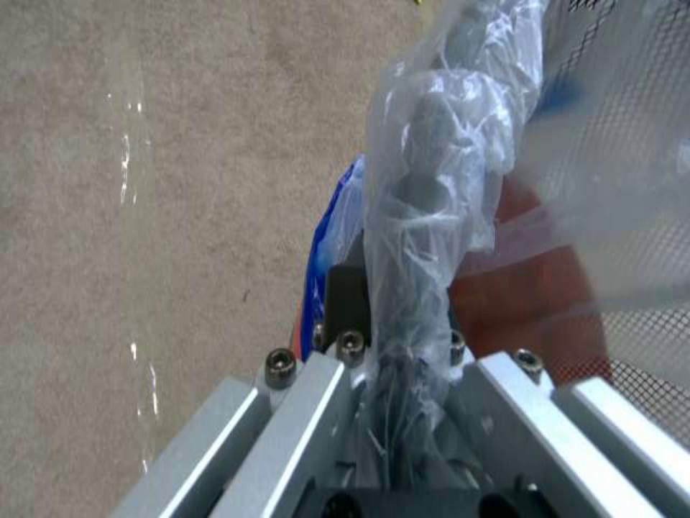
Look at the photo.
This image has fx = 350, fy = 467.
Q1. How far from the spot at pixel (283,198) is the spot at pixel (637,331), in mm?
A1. I get 392 mm.

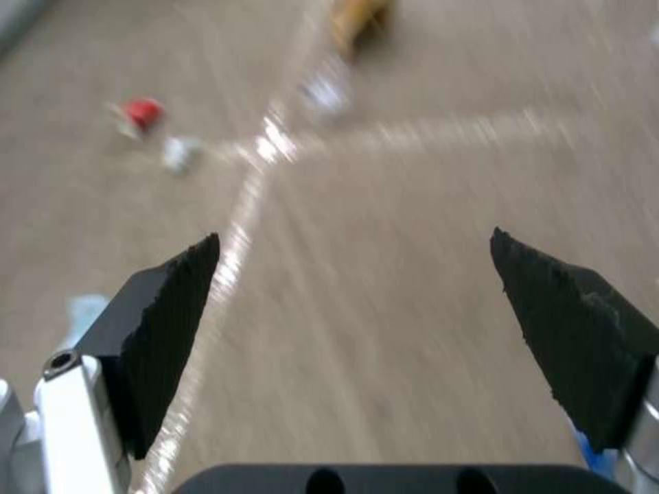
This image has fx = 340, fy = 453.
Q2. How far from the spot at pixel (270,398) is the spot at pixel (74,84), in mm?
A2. I get 1305 mm.

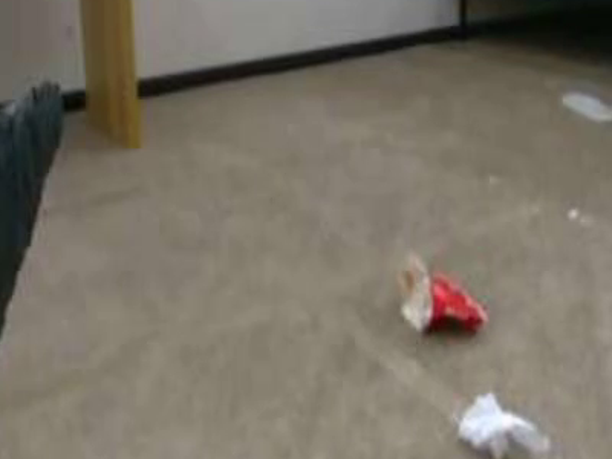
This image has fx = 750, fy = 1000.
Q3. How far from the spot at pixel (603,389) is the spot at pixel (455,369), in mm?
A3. I get 193 mm.

